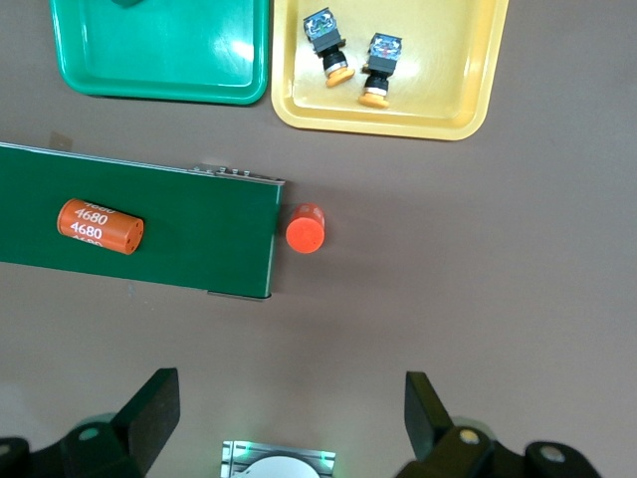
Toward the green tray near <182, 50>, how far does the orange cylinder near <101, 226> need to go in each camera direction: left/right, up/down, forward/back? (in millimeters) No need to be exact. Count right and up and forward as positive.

(84, 221, 30)

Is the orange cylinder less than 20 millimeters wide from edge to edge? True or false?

false

